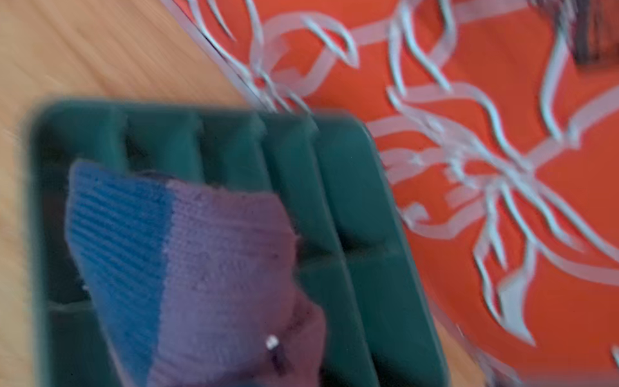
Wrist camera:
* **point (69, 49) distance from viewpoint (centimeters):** 33.6
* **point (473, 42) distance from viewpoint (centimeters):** 38.0
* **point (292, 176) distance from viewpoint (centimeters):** 37.9
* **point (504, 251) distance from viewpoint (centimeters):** 49.5
